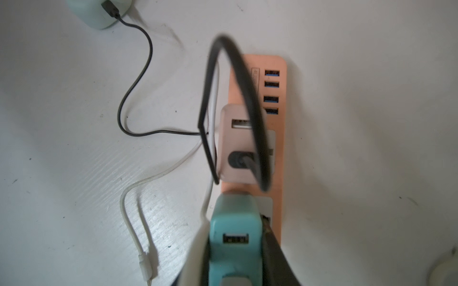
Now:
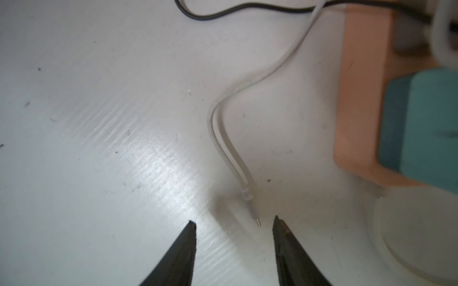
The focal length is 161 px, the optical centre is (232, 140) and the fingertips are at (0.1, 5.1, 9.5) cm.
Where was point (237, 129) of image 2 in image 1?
[149, 205]
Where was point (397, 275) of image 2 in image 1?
out of view
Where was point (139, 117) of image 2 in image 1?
[84, 193]
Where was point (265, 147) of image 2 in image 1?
[168, 219]
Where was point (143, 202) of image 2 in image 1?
[74, 258]
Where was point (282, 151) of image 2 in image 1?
[180, 224]
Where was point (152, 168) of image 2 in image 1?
[85, 231]
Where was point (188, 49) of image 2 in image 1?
[124, 151]
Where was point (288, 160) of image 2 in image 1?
[184, 231]
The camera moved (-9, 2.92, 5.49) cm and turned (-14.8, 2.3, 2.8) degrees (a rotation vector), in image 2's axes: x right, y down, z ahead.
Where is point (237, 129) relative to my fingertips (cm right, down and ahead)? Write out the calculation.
Same point in image 1: (149, 205)
Lens distortion: small
With the camera's turn undone = (149, 205) rotated by (14.8, -2.3, -2.8) degrees = (149, 165)
Shift in x = 149 - 237 = -88 px
Pixels from centre = 149 - 232 = -83 px
Depth = (focal length * move right - pixels from centre * move ahead) / shift = (161 * (-9) - (-83) * 5.49) / (-88) = (-1449 - (-455.67)) / (-88) = -993.33 / (-88) = 11.3 cm
Right of the camera = (x - centre x) * depth / focal length = (237 - 232) * 11.3 / 161 = 0.4 cm
Down from the camera = (y - centre y) * depth / focal length = (129 - 140) * 11.3 / 161 = -0.8 cm
Offset = (right, down, depth) - fingertips = (0.4, -0.8, 11.3) - (0.1, 5.1, 9.5) = (0.3, -5.9, 1.8) cm
Would the fingertips close on that exact spot? no
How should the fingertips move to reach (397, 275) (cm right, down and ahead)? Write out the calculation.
Same point in image 1: out of view, so can't triangulate
Estimated depth ≈ 13.1 cm
Right of the camera ≈ 13.4 cm
Down from the camera ≈ 10.4 cm
Offset = (right, down, depth) - fingertips = (13.4, 10.4, 13.1) - (0.1, 5.1, 9.5) = (13.3, 5.3, 3.6) cm
Would the fingertips close on that exact spot? no
